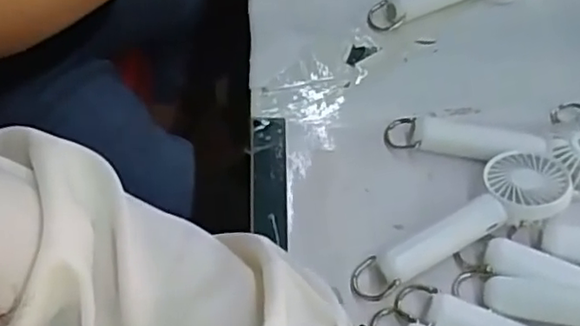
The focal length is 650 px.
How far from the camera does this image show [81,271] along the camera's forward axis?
29.4cm

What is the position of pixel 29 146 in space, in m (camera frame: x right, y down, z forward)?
(-0.130, -0.008, 0.321)

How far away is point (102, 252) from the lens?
310 mm

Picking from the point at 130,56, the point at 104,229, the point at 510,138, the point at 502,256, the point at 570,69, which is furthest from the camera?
the point at 130,56

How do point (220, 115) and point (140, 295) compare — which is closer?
point (140, 295)

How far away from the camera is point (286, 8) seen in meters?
0.571

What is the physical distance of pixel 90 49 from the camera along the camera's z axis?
0.769 m

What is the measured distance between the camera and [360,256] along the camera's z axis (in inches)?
17.62

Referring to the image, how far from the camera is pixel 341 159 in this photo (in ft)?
1.601

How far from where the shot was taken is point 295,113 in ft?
1.642

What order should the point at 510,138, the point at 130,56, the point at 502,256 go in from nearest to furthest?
the point at 502,256, the point at 510,138, the point at 130,56

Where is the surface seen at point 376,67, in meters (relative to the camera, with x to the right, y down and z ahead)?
(0.072, -0.080, 0.538)

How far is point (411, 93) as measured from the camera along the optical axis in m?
0.518

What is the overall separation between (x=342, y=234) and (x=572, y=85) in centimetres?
24.4

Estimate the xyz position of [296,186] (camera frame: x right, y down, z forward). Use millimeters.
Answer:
(5, 17, 470)

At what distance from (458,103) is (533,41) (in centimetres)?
10.9

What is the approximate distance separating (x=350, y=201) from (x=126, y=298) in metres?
0.205

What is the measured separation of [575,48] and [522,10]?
57 millimetres

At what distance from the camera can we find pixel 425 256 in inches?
16.84

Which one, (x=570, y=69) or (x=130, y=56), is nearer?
(x=570, y=69)

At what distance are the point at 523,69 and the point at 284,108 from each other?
0.207 metres

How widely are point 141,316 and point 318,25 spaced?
1.076ft

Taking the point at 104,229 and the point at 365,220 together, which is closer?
the point at 104,229
